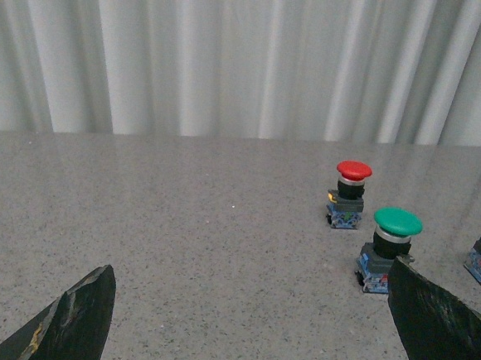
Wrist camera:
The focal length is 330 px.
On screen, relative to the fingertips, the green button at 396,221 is higher.
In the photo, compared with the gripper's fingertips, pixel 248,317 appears lower.
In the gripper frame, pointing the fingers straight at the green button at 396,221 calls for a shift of 141 mm right and 79 mm down.
